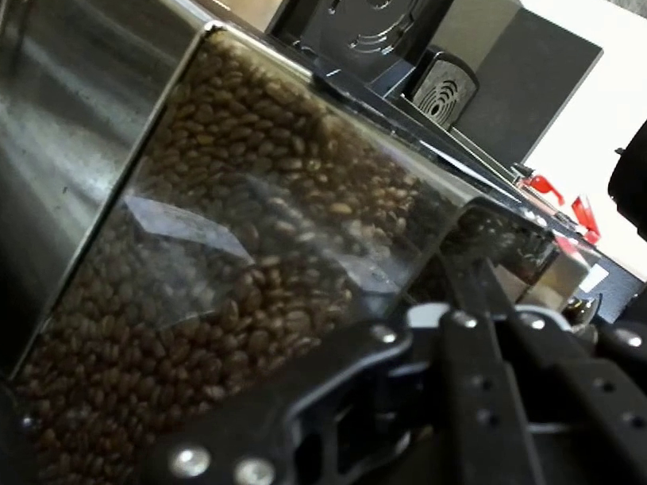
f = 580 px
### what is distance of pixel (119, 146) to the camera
26.9 cm

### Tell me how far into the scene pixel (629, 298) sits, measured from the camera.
41.9 cm

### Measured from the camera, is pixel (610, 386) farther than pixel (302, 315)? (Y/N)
N

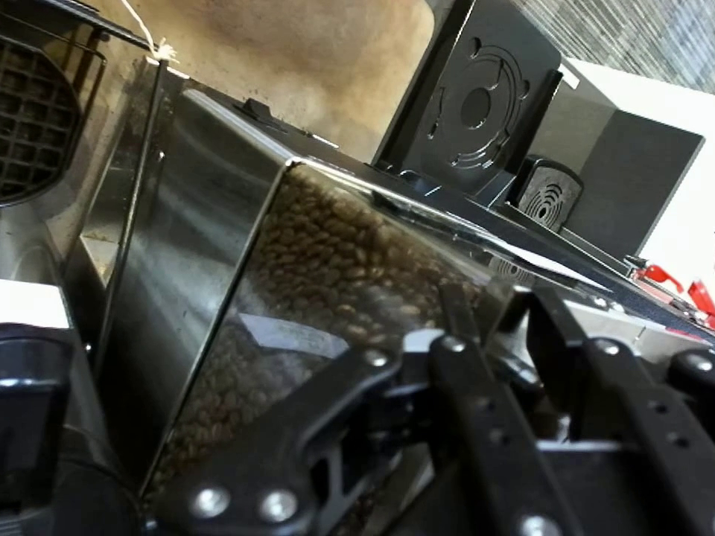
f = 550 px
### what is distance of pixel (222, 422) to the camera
27.1 cm

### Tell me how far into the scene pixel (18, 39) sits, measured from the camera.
32.8 cm

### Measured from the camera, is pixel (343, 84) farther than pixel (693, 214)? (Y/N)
N

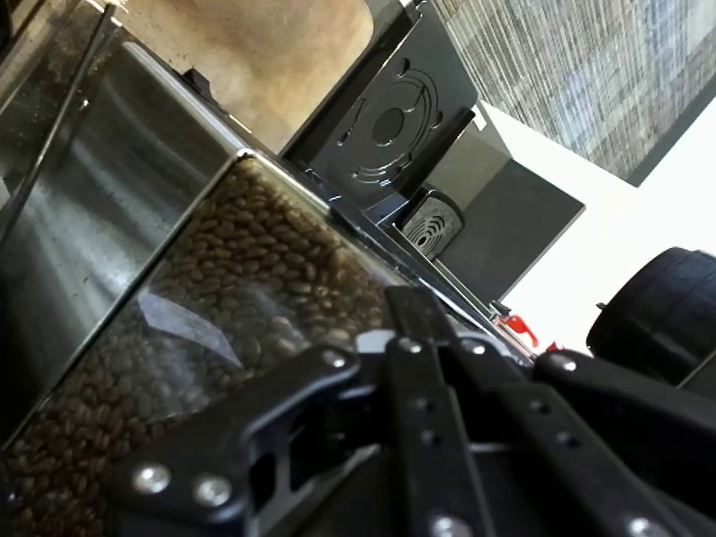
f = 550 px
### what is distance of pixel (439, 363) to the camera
12.4 cm

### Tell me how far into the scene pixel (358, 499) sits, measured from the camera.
8.3 cm

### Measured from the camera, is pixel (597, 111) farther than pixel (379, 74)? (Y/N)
Y

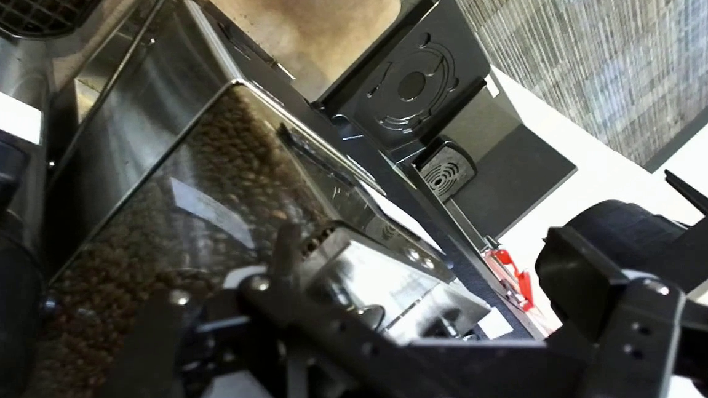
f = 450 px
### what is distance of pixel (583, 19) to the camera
211.4 cm

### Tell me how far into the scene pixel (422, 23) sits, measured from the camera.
64.7 cm

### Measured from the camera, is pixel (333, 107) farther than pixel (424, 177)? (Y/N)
N

